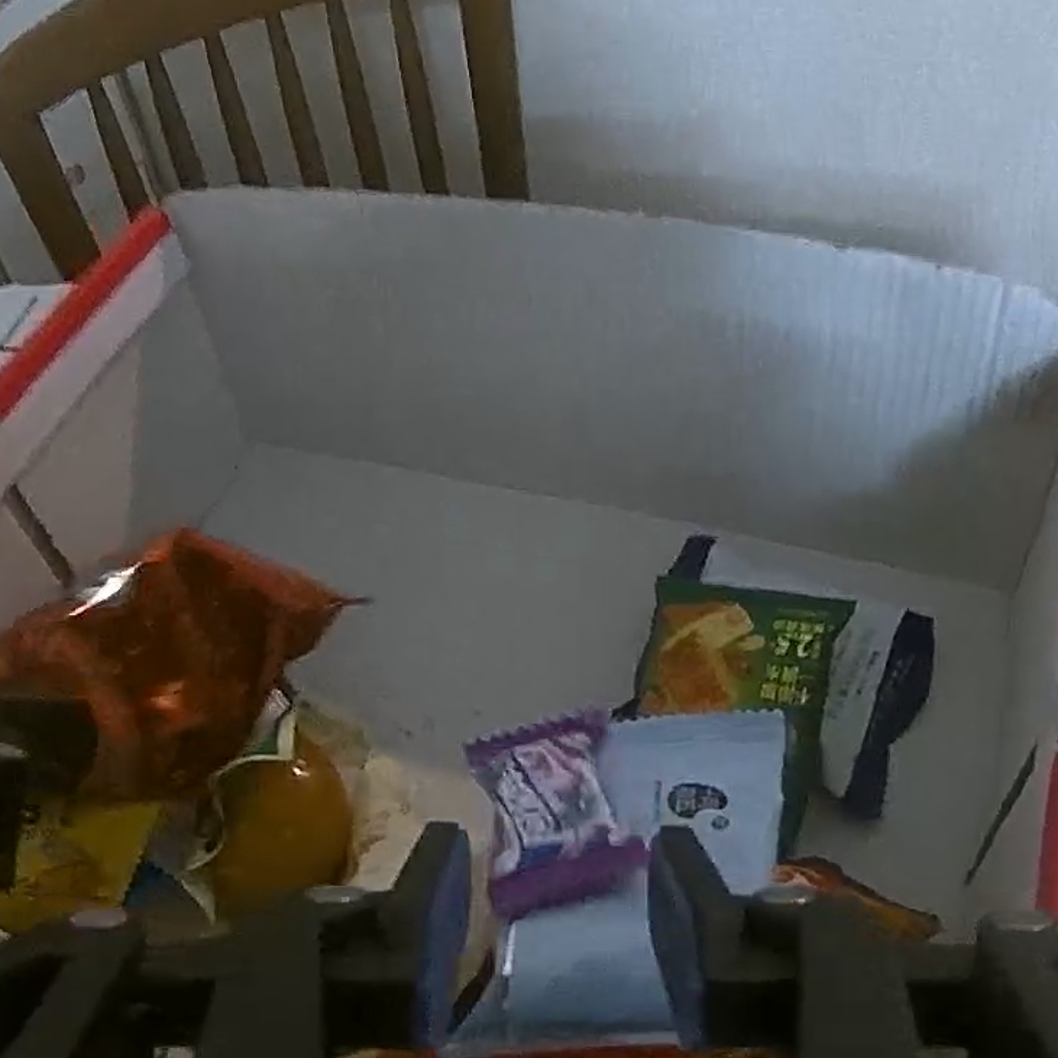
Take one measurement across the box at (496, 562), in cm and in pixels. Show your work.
True span ≈ 15.7 cm
Edge pixels: (449, 765), (579, 212)
Span in the image = √((579 - 449)² + (765 - 212)²) = 568 px
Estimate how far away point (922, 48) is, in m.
0.904
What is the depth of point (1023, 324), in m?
0.242
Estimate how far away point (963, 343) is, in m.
0.254
